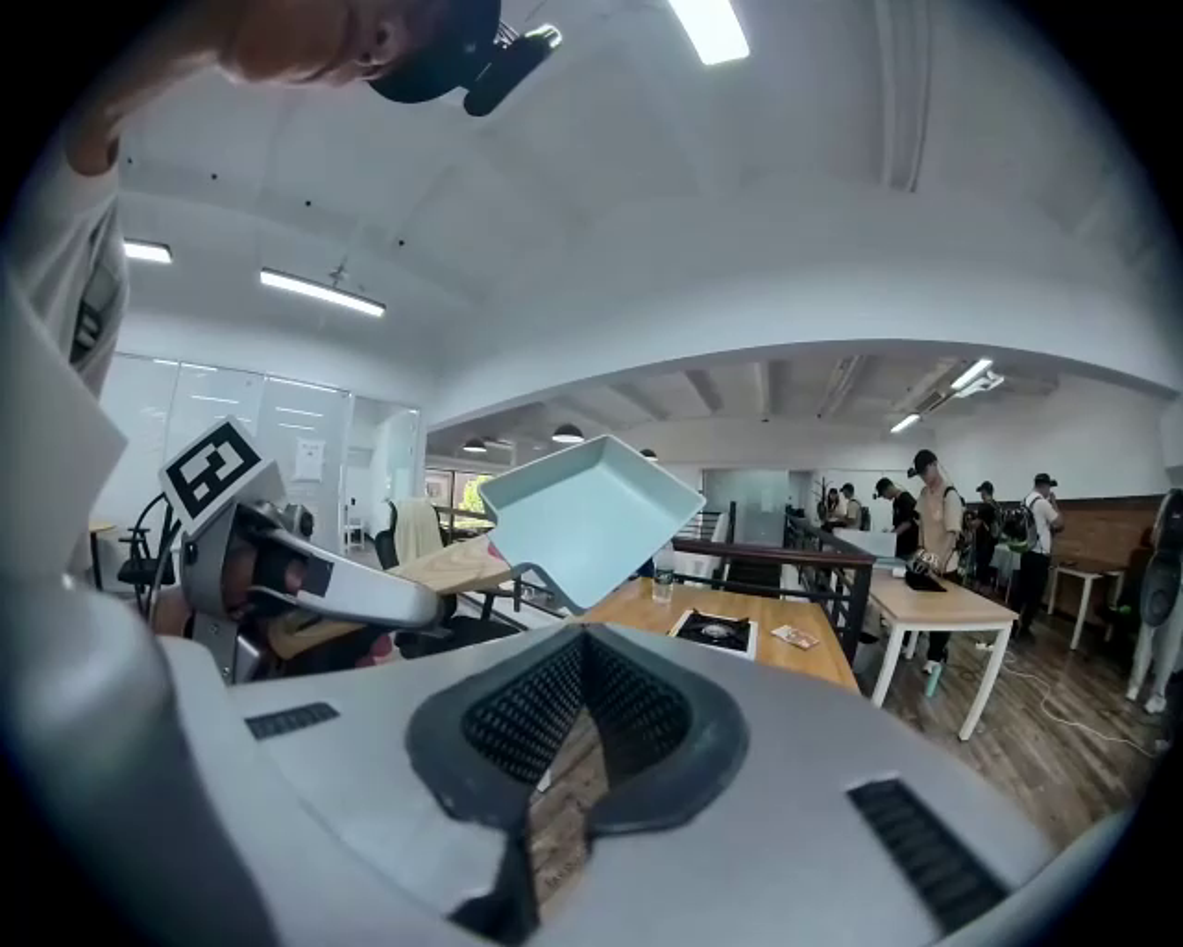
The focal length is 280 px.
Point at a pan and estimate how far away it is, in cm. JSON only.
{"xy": [588, 507], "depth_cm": 31.1}
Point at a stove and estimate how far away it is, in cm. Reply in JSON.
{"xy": [716, 631], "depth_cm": 75.0}
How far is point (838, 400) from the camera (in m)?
4.094
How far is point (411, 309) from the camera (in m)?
2.922
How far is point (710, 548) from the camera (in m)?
1.500
